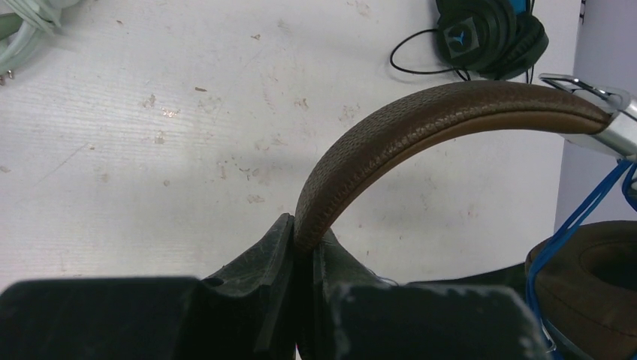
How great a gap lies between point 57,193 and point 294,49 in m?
0.301

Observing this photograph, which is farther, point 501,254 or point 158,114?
point 501,254

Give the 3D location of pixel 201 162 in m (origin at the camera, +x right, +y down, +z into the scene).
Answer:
(-0.131, -0.025, 0.369)

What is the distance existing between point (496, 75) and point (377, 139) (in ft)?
1.618

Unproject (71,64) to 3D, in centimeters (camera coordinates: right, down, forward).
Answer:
(-23.7, -11.5, 31.0)

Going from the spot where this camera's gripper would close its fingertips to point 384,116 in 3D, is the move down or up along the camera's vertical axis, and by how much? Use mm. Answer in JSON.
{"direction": "up", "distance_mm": 37}

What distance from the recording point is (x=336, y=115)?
0.436 metres

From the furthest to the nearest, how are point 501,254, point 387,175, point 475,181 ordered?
point 501,254 → point 475,181 → point 387,175

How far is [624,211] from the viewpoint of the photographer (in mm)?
609

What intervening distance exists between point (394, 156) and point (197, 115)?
1.048ft

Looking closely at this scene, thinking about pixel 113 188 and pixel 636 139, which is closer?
pixel 636 139

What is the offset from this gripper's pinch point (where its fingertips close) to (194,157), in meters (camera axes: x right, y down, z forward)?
(-0.132, -0.047, 0.215)

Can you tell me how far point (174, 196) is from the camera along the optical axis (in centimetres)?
35.9

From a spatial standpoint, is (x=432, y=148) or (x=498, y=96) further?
(x=432, y=148)

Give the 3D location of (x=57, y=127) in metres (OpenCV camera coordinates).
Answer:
(-0.250, -0.055, 0.309)

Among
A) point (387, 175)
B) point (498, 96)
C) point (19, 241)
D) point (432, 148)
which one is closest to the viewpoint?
point (498, 96)

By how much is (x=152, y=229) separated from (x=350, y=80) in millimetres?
308

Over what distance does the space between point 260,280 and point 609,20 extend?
0.913 metres

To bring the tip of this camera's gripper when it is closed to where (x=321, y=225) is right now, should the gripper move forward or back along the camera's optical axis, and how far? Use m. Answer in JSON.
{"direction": "back", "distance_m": 0.051}

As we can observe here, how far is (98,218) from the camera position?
1.083ft

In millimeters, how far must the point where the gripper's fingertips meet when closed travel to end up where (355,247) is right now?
331

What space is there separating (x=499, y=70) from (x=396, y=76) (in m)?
0.154

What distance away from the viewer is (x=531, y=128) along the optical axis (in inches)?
3.82

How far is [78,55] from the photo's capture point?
1.023 feet

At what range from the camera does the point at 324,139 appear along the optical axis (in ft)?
1.415

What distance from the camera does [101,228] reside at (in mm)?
332

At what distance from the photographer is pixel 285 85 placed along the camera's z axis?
1.320 ft
